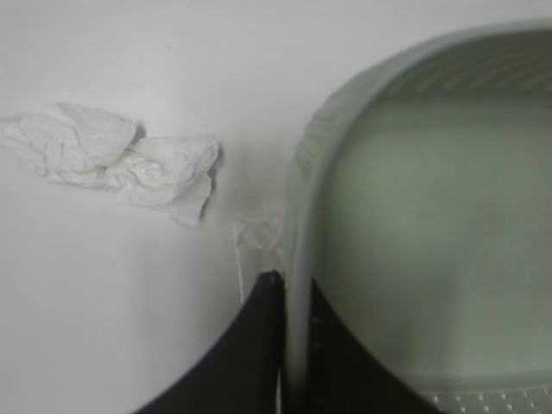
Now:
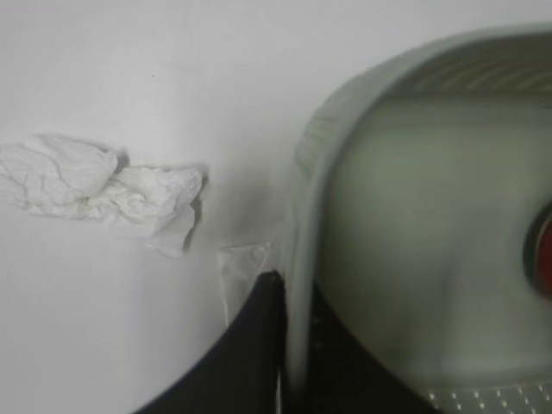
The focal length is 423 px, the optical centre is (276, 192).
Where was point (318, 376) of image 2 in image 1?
on the gripper
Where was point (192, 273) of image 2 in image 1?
[208, 244]
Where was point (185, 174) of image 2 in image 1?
[202, 143]
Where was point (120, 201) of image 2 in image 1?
[137, 170]
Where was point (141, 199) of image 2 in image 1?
[159, 168]
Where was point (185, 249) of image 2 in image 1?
[202, 218]
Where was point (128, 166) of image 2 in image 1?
[145, 136]
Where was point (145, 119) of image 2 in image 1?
[161, 90]
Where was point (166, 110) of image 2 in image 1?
[182, 81]
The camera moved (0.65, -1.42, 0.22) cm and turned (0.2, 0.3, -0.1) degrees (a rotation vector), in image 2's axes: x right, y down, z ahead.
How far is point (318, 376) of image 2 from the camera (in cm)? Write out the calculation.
In image 1: it moves with the camera, so can't triangulate
Depth ≈ 7.1 cm
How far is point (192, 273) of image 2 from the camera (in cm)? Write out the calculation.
In image 1: (208, 244)
Lens distortion: small
With the camera's turn undone = (208, 244) rotated by (-0.2, -0.3, 0.1) degrees = (206, 245)
Disparity in y = 245 - 273 = -28 px
Pixels from centre = 245 - 192 = 53 px
Depth = (focal length * move down - pixels from centre * move ahead) / disparity = (423 * (-1.42) - 53 * 0.22) / (-28) = (-600.66 - 11.66) / (-28) = -612.32 / (-28) = 21.9 cm
